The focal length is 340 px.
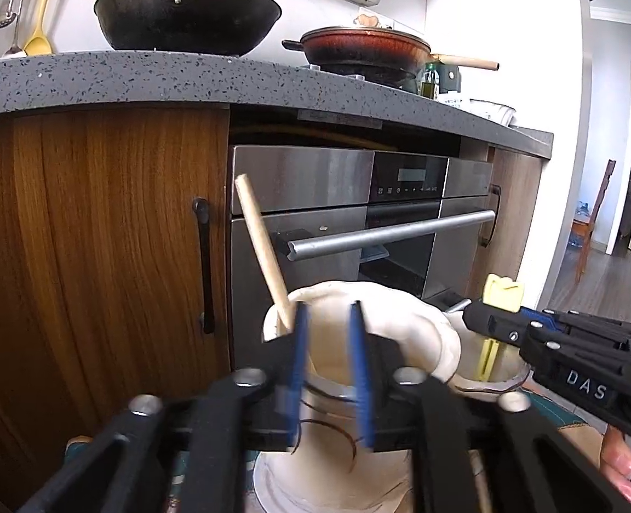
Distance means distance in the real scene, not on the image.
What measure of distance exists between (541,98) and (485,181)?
537 mm

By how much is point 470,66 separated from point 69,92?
88.9 cm

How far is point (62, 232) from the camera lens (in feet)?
0.796

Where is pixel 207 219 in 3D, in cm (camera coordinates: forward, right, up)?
(31.0, -10.3, 3.4)

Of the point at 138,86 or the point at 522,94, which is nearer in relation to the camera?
the point at 138,86

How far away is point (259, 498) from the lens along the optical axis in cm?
17.2

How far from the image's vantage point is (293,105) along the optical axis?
308mm

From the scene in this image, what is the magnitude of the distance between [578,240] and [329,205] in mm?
3238

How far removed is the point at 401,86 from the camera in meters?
0.732

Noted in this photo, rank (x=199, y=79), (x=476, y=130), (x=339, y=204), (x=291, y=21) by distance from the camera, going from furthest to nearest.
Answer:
1. (x=291, y=21)
2. (x=476, y=130)
3. (x=339, y=204)
4. (x=199, y=79)

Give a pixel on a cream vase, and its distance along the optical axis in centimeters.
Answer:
(385, 305), 16.5 centimeters

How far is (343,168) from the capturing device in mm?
411

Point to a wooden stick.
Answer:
(262, 250)

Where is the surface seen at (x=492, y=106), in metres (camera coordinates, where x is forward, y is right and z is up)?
(0.848, 0.539, 0.449)

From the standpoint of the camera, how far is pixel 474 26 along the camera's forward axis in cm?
94.4

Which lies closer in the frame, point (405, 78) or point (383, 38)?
point (383, 38)

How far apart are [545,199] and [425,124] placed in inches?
30.33

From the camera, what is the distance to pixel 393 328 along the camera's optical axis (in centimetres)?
16.1

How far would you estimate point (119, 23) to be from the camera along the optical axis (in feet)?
1.207
